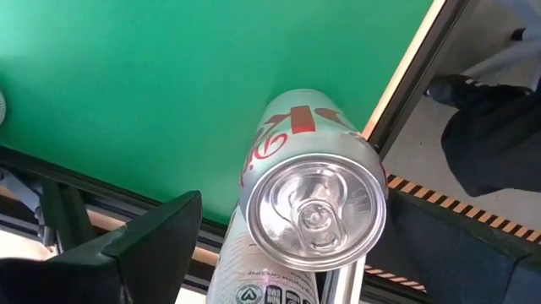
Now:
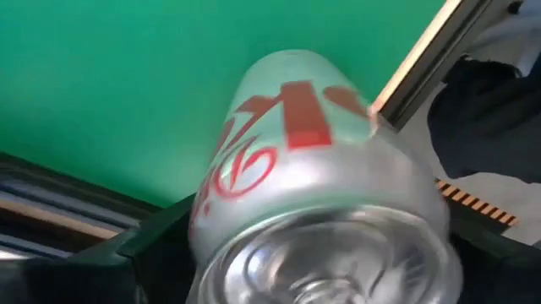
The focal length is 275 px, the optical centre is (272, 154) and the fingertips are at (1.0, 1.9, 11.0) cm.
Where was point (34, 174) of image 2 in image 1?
[116, 193]
